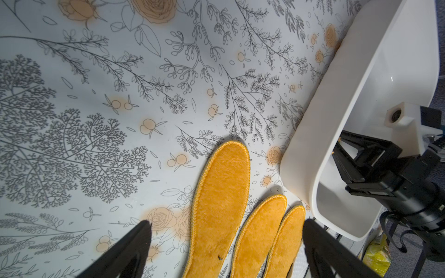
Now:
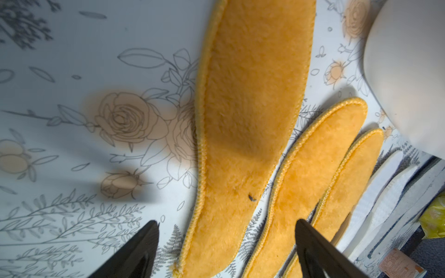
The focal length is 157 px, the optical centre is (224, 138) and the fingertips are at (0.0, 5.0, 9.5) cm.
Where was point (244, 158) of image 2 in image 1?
[216, 234]
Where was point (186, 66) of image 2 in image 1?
[189, 191]
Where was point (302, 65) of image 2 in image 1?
[245, 184]
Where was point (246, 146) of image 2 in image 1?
[217, 227]
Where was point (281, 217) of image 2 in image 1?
[240, 270]
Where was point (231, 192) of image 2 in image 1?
[207, 255]
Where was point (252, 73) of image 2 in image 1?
[220, 193]
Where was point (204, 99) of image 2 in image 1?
[196, 207]
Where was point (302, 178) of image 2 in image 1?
[252, 242]
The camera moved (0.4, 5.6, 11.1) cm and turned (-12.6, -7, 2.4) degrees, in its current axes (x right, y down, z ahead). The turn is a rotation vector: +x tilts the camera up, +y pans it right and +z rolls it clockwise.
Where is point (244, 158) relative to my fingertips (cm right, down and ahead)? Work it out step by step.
Match in image 1: (216, 234)
Lens distortion: small, but non-square pixels can throw off triangulation
Depth by eye ≈ 11.3 cm
Right of the camera = (x − centre x) × depth ÷ focal length = (244 − 224) × 11.3 ÷ 157 = 1.4 cm
Down from the camera = (y − centre y) × depth ÷ focal length = (158 − 138) × 11.3 ÷ 157 = 1.4 cm
Offset = (right, down, depth) − fingertips = (1.4, 1.4, 11.3) − (0.0, 5.0, 9.5) = (1.4, -3.6, 1.8) cm
Would closing now pinch that exact spot? no
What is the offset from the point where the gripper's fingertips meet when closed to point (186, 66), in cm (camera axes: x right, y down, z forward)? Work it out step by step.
Match in image 1: (189, 191)
Lens distortion: small, but non-square pixels can throw off triangulation
Depth by eye ≈ 8.6 cm
Right of the camera ≈ -2.1 cm
Down from the camera ≈ -3.7 cm
Offset = (right, down, depth) − fingertips = (-2.1, -3.7, 8.6) − (0.0, 5.0, 9.5) = (-2.1, -8.7, -0.9) cm
Would closing now pinch that exact spot? no
